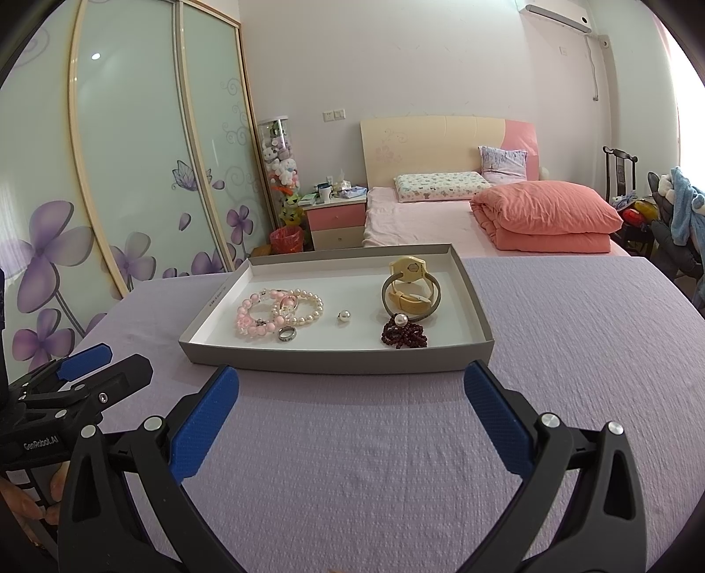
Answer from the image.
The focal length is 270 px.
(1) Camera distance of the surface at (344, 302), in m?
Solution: 0.343 m.
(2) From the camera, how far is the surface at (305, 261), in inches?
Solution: 16.6 in.
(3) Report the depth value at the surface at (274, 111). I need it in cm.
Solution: 186.3 cm.
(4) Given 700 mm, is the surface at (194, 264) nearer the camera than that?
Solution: No.
